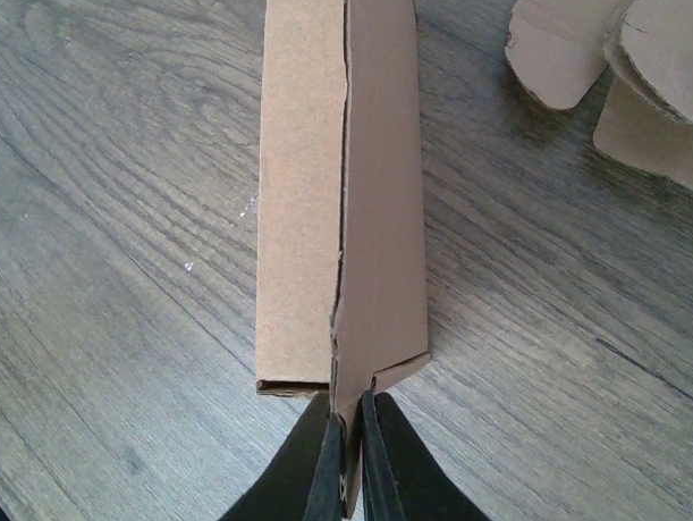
Prompt: Say which is nearer to the lens: the point at (378, 346) or the point at (108, 103).
Response: the point at (378, 346)

Prompt: the depth at the point at (607, 17)?
Response: 22.6 cm

Prompt: Depth reading at the point at (96, 317)?
Response: 28.7 cm

